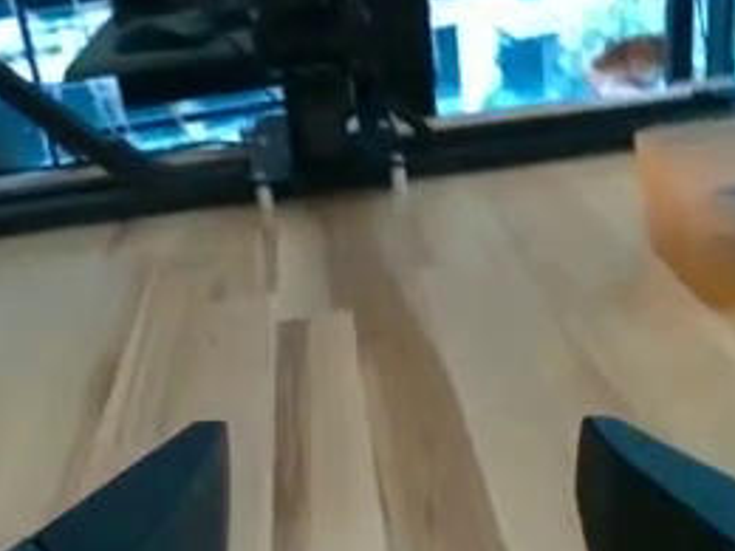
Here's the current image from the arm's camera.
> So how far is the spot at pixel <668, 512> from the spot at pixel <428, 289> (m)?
As the crow flies, the spot at pixel <668, 512> to the spot at pixel <428, 289> is 0.470 metres.
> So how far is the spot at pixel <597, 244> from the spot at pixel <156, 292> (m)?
As the crow flies, the spot at pixel <597, 244> to the spot at pixel <156, 292> is 0.282 metres.
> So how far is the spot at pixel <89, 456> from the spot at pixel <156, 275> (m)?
As the crow flies, the spot at pixel <89, 456> to the spot at pixel <156, 275> is 0.214 metres.
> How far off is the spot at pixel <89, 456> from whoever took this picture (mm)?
From where the picture was taken, the spot at pixel <89, 456> is about 421 millimetres away.
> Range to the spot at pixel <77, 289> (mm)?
The camera sees the spot at pixel <77, 289> at a depth of 611 millimetres.
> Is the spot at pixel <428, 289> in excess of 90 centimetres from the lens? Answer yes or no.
no
